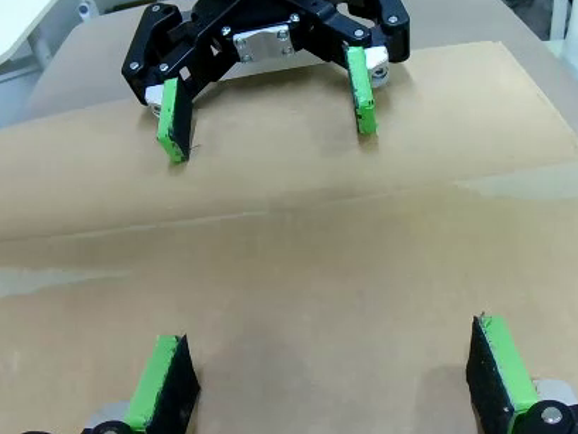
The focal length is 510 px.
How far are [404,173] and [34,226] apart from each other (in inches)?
6.55

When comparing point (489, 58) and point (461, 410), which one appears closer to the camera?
point (461, 410)

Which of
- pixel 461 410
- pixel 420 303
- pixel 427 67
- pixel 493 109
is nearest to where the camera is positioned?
pixel 461 410

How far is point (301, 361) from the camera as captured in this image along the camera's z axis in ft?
0.500

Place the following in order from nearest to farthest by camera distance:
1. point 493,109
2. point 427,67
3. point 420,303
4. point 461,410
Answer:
point 461,410 < point 420,303 < point 493,109 < point 427,67

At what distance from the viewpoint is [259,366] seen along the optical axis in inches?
6.04

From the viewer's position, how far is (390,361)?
148 mm

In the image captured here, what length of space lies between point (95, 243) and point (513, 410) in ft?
0.553

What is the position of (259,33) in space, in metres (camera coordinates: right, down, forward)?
(-0.015, -0.094, 0.251)

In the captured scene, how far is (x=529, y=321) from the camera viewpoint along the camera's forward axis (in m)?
0.148

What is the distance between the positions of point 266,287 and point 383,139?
0.099 m

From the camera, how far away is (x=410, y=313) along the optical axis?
15.9 cm

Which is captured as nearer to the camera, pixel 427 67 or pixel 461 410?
pixel 461 410

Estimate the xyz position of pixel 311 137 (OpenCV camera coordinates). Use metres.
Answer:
(0.011, -0.038, 0.246)

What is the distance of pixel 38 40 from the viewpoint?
0.915 metres

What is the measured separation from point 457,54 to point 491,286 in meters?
0.170

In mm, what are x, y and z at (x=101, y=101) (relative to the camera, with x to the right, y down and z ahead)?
(-200, -121, 510)

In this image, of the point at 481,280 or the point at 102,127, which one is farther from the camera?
the point at 102,127

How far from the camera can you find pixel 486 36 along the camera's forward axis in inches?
19.69

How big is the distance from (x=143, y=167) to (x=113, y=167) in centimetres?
1.6

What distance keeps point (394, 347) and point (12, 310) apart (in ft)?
0.476

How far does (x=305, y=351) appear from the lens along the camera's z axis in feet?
0.508

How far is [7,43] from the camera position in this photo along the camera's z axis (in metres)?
0.735
